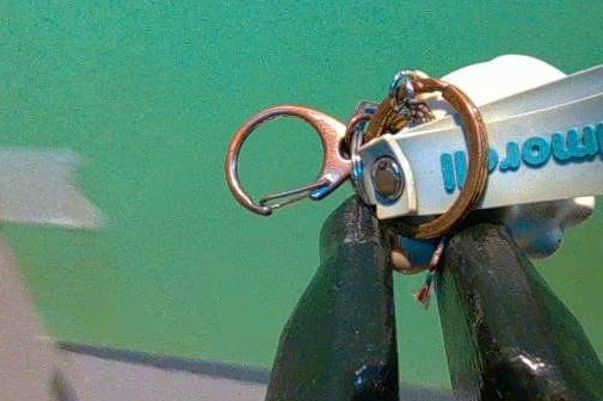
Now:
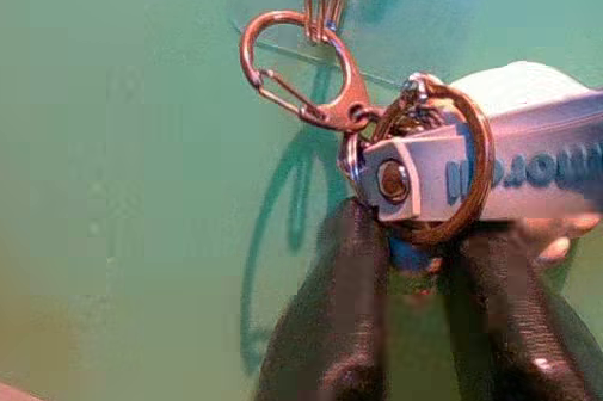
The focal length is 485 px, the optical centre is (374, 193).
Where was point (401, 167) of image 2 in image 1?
moved
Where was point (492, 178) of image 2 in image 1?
moved
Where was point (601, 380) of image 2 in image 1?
on the gripper
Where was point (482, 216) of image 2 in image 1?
moved
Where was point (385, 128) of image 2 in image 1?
on the gripper
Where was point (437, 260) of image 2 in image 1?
on the gripper
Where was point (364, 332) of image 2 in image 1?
on the gripper
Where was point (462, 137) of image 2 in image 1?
moved
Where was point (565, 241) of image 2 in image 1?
on the gripper
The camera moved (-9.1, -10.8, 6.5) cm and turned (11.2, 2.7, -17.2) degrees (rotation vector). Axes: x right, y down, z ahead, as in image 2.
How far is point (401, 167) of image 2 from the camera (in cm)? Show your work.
Match in image 1: it moved, so can't triangulate
Estimated depth ≈ 8.6 cm
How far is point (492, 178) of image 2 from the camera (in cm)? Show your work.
Match in image 1: it moved, so can't triangulate
Estimated depth ≈ 7.8 cm
